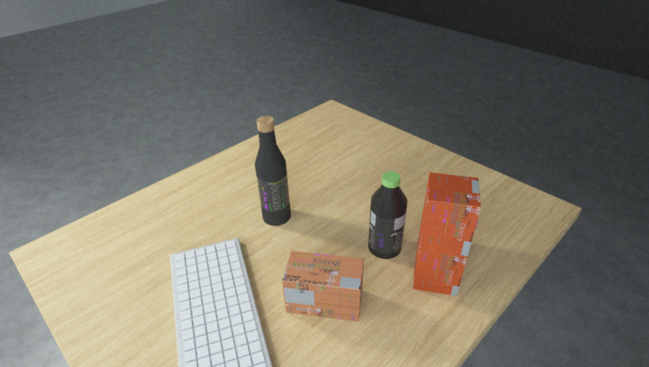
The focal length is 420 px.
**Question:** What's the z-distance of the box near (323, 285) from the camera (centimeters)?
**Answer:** About 64.4 cm

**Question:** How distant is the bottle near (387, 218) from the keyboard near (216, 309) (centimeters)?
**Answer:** About 32.5 cm

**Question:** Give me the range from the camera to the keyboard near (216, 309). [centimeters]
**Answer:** About 69.5 cm

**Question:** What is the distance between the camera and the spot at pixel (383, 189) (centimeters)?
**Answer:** About 72.1 cm

